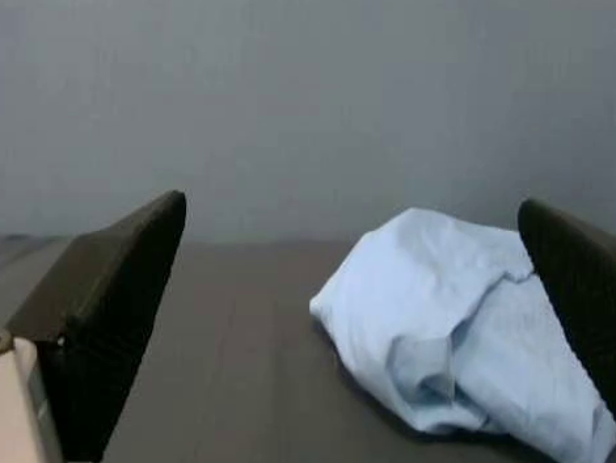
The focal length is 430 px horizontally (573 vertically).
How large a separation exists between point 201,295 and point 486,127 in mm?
505

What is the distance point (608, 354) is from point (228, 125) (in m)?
0.68

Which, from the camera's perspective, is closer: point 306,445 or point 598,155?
point 306,445

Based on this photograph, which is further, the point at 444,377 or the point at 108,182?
the point at 108,182

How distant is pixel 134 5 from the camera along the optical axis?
669 millimetres

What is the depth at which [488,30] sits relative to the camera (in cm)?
66.0

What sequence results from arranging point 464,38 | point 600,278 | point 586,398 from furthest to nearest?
point 464,38 > point 586,398 > point 600,278

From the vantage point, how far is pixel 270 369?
17.43 inches

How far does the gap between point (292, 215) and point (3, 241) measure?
47.5 centimetres

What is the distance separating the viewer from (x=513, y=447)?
0.37 m

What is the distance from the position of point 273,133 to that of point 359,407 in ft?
1.37

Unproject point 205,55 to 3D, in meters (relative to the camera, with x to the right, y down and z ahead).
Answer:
(-0.167, -0.215, 0.689)

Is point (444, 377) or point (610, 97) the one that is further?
point (610, 97)

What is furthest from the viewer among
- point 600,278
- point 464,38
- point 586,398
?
point 464,38

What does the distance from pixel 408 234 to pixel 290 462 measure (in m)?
0.22

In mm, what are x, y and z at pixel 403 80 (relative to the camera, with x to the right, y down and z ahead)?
(157, -186, 689)

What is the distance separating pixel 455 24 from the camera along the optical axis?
0.66 metres

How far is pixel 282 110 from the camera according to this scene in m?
0.71

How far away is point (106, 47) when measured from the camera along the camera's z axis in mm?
689

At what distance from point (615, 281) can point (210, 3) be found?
678mm

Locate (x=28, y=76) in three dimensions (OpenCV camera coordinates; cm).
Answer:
(-46.5, -19.3, 70.4)

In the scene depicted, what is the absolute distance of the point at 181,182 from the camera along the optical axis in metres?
0.75

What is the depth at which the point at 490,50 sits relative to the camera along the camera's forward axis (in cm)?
66.8
